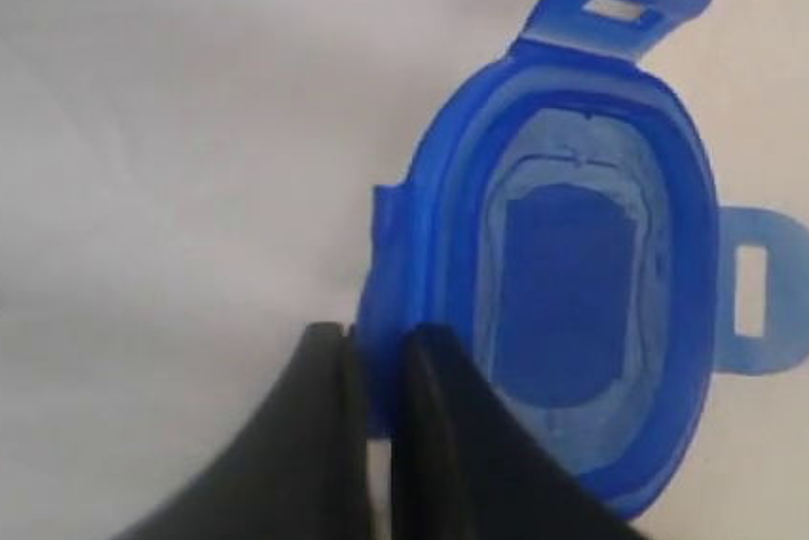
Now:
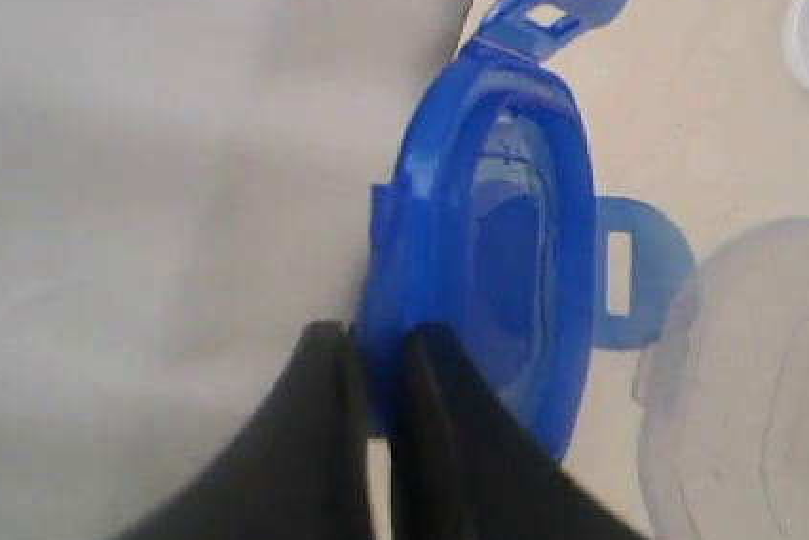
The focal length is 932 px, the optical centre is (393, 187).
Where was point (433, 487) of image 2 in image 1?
on the gripper
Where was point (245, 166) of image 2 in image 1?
[424, 101]
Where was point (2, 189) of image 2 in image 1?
[194, 87]
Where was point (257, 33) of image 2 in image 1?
out of view
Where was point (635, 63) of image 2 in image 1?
out of view
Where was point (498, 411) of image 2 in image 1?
on the gripper
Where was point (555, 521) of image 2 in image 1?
on the gripper
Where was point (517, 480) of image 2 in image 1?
on the gripper
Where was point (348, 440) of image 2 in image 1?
on the gripper
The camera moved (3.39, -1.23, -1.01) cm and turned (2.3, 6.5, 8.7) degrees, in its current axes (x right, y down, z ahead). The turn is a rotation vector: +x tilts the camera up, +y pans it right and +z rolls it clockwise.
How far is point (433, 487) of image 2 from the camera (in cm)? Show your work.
Match in image 1: it moves with the camera, so can't triangulate
Estimated depth ≈ 7.8 cm
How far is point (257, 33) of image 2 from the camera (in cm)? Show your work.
Match in image 1: out of view, so can't triangulate
Estimated depth ≈ 48.6 cm
